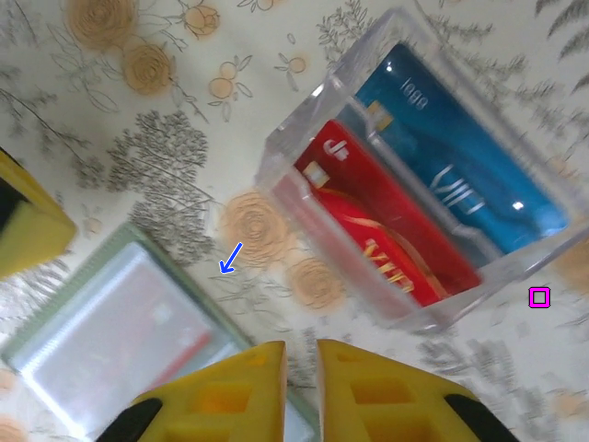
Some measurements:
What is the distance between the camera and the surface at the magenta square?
180 mm
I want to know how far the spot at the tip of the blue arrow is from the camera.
191 mm
